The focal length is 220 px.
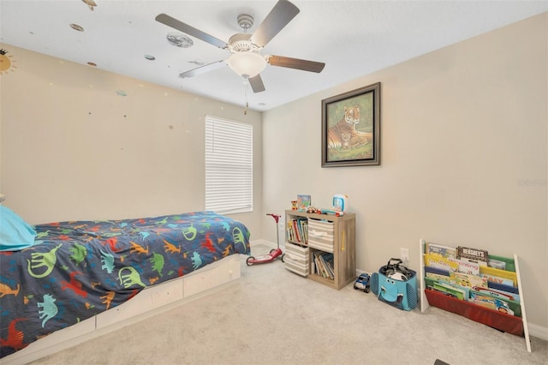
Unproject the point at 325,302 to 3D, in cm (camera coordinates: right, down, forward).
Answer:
(51, 118, 222)

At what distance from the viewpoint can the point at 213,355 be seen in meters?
1.55

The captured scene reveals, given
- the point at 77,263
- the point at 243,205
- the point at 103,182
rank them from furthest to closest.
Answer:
1. the point at 243,205
2. the point at 103,182
3. the point at 77,263

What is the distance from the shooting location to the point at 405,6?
62.9 inches

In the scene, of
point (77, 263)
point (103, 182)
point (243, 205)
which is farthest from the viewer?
point (243, 205)

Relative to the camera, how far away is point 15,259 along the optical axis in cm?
143

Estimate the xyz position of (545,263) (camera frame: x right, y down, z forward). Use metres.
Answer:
(2.04, 0.61, 1.69)

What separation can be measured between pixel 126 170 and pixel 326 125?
262 centimetres

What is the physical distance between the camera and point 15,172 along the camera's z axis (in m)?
2.14

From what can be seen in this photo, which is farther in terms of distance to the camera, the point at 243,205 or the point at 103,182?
the point at 243,205

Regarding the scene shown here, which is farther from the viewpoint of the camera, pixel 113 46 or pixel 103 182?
pixel 103 182

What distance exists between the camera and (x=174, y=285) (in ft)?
6.97

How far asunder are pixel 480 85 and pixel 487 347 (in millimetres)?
2054

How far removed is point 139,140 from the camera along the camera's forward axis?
2.86 metres

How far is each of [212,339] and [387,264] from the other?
191cm

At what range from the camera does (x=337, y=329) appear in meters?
1.80

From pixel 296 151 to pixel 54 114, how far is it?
290 cm

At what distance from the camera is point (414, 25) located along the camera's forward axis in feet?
5.89

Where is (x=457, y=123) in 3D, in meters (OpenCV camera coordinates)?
(1.68, -0.54, 2.05)

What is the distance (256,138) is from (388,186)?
2.38 metres

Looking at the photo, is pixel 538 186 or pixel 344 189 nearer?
pixel 538 186

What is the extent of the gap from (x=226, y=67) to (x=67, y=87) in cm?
170

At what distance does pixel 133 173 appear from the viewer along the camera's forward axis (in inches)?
110
